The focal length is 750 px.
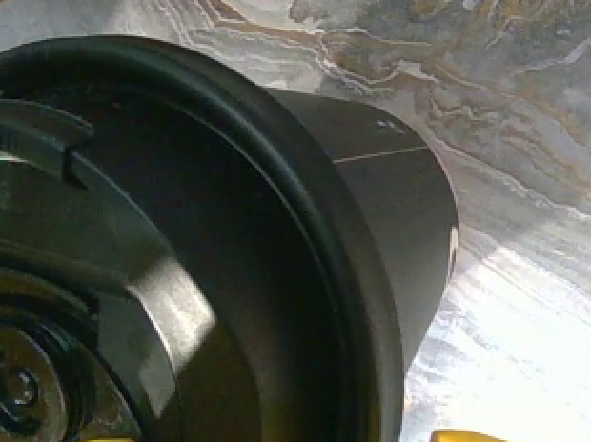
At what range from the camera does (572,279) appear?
0.183 m

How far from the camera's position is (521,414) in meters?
0.195

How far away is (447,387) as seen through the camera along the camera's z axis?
0.202m

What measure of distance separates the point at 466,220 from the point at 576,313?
35mm

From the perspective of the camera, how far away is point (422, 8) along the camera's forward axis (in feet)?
0.610

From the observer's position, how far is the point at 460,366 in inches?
7.85

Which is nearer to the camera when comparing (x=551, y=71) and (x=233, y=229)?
(x=233, y=229)

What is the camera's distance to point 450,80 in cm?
18.7

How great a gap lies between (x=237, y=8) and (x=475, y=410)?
0.127 metres

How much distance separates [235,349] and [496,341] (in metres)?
0.130

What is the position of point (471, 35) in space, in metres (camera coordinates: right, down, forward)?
(0.043, -0.046, 0.182)

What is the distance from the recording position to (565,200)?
181 millimetres

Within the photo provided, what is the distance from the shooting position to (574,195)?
0.589 feet

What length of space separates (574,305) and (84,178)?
140 millimetres

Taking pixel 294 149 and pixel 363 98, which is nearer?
pixel 294 149

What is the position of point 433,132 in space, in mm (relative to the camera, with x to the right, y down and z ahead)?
(35, -23, 191)

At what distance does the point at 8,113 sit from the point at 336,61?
126 millimetres

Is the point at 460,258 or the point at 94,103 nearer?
the point at 94,103

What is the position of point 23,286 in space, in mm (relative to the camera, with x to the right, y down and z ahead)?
(-34, 8, 94)

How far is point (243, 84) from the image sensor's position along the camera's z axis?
93 mm
